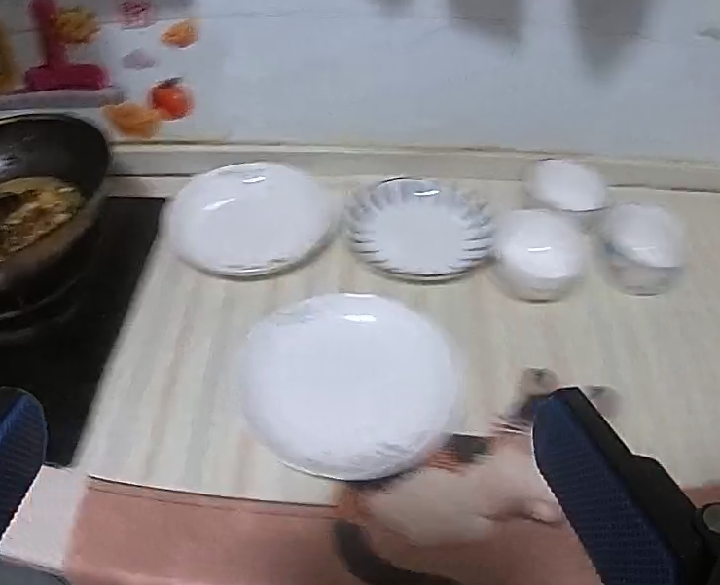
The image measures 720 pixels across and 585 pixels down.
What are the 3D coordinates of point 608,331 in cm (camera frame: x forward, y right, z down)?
(66.0, 29.3, 5.2)

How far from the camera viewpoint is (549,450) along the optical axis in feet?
0.39

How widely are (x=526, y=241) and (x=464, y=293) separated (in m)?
0.10

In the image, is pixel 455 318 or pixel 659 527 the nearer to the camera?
pixel 659 527

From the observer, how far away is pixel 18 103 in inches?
30.55

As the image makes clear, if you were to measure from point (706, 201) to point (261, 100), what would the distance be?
71.4cm

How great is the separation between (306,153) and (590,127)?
418 mm

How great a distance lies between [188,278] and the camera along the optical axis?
2.316 ft

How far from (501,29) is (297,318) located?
0.44 meters

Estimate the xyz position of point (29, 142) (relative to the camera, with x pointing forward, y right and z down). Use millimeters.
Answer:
(688, -439, -193)

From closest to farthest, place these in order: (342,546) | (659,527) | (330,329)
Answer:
(659,527) → (342,546) → (330,329)

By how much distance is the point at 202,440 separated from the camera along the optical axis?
55.4 centimetres

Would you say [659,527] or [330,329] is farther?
[330,329]

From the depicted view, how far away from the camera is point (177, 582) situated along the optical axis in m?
0.45

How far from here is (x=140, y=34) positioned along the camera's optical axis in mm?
705

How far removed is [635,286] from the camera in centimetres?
69.4

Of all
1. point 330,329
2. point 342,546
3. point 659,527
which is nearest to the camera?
point 659,527

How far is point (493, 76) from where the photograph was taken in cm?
74.8

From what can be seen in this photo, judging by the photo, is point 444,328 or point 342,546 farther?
point 444,328

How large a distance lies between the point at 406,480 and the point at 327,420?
0.10 m

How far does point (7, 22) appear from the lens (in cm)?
67.3

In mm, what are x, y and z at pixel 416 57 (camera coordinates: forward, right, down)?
(733, 80, -302)

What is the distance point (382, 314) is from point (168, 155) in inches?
16.70
